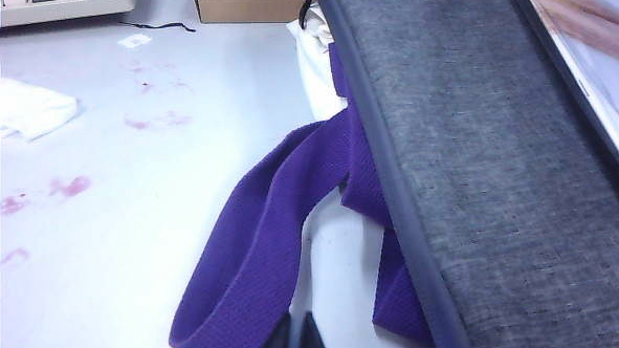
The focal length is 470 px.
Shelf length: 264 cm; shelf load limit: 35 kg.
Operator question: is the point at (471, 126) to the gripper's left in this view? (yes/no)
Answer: No
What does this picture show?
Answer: A strip of purple fabric lies on a stained white surface next to a large dark grey, fabric-covered object, with white cloth and part of a brown box also in view.
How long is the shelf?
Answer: The shelf is 264 cm long.
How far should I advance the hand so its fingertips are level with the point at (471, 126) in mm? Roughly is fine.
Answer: About 129 mm
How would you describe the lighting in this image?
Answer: Bright, with a cool tint
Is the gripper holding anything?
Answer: No, the dark tips at the bottom edge don't appear to be holding anything.
